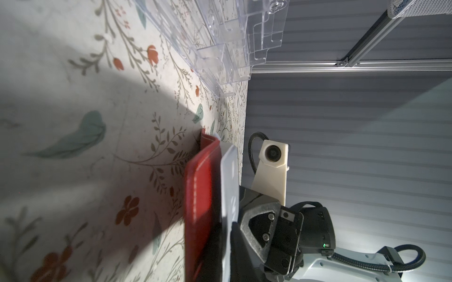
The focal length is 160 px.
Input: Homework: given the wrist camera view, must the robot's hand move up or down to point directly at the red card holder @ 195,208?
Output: up
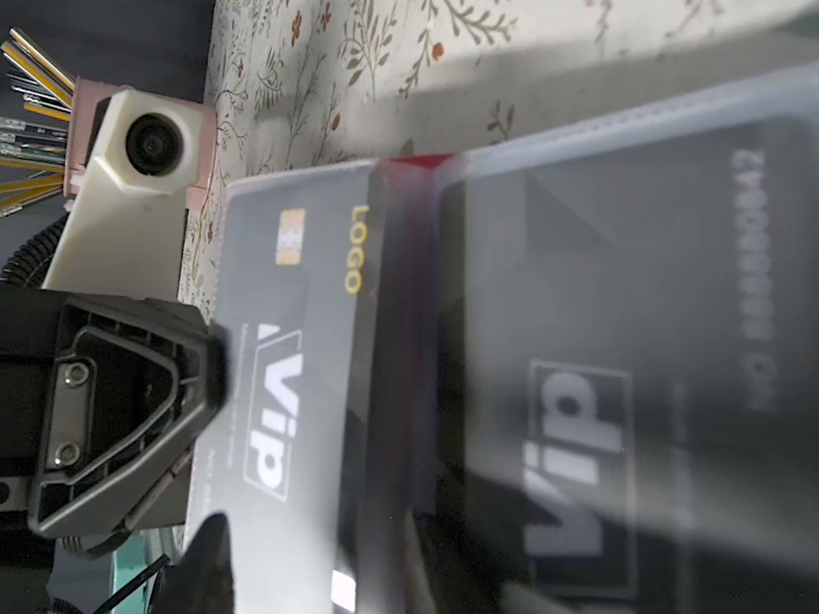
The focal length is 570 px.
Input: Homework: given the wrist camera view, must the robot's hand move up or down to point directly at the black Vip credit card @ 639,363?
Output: up
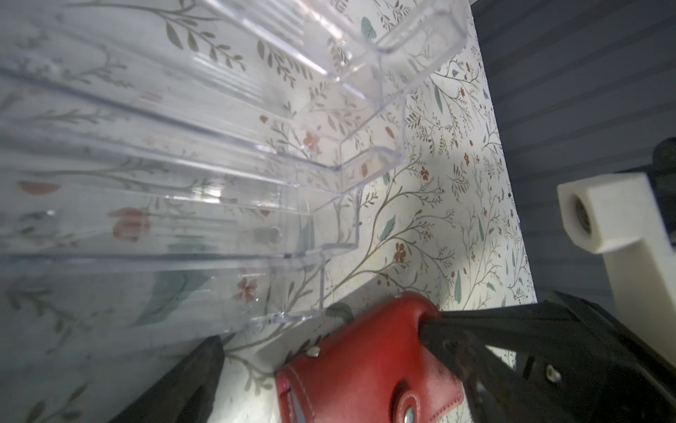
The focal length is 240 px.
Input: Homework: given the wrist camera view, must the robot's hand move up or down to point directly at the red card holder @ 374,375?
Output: down
